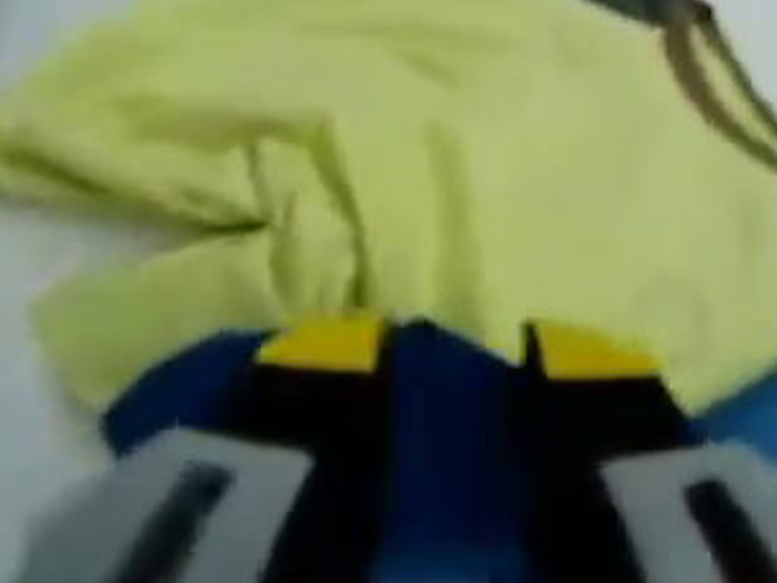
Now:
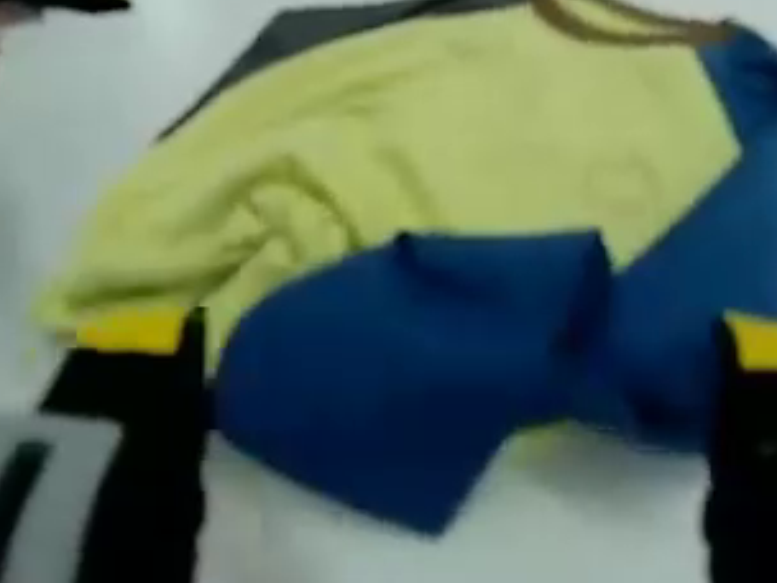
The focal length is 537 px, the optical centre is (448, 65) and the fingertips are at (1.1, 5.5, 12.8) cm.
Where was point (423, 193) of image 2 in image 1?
[456, 199]
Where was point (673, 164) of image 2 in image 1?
[728, 327]
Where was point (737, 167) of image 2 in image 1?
out of view
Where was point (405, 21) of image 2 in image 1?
out of view
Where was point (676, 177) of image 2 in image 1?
[726, 345]
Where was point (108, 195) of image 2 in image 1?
[92, 28]
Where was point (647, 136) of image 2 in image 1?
[717, 278]
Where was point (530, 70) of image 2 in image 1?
[633, 119]
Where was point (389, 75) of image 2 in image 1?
[473, 33]
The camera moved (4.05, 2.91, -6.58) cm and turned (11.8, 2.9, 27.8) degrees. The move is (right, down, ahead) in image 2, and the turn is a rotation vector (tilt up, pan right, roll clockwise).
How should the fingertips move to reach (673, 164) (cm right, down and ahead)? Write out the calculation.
In image 1: (728, 327)
Lens distortion: too large to triangulate
Depth: about 22.2 cm
Right of the camera: about 10.0 cm
Down from the camera: about 4.4 cm
Offset = (right, down, depth) - fingertips = (10.0, 4.4, 22.2) - (1.1, 5.5, 12.8) = (8.9, -1.1, 9.4) cm
Would the fingertips close on that exact spot? no
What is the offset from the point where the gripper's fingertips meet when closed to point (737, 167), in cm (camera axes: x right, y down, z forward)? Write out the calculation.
In image 1: out of view, so can't triangulate
Depth: about 19.9 cm
Right of the camera: about 12.1 cm
Down from the camera: about 4.3 cm
Offset = (right, down, depth) - fingertips = (12.1, 4.3, 19.9) - (1.1, 5.5, 12.8) = (11.0, -1.2, 7.1) cm
Would the fingertips close on that exact spot? no
